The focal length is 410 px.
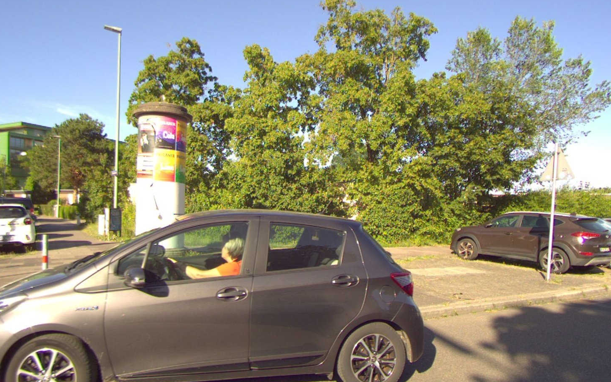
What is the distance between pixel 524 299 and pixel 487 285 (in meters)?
0.77

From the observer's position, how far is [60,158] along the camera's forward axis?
47020 mm

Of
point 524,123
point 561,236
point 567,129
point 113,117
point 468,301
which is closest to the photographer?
point 468,301

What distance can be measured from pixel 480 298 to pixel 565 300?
1.99 m

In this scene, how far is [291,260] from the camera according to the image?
330 centimetres

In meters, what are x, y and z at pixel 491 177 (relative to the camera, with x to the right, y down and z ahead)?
(7.93, -0.52, 18.51)

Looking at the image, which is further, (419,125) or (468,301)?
(419,125)

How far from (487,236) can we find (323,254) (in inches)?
409

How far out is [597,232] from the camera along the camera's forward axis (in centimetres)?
1181

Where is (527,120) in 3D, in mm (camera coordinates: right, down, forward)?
(8904, -2719, 17700)

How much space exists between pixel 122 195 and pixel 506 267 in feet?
66.5

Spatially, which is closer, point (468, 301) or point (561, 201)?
point (468, 301)

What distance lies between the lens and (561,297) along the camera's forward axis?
27.1 feet

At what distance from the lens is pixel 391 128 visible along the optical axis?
17.7m

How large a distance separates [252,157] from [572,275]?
11113 millimetres

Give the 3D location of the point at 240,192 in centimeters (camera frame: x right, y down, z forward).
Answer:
(-270, 5, 1699)

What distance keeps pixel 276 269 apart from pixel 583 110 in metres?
19.7

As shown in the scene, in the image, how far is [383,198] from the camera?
17.0 m

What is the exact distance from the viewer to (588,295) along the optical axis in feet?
28.4

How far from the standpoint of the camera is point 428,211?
1870 centimetres

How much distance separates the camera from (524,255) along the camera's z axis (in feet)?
41.5

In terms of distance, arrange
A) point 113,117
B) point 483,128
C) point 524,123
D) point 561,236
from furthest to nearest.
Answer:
1. point 483,128
2. point 524,123
3. point 113,117
4. point 561,236
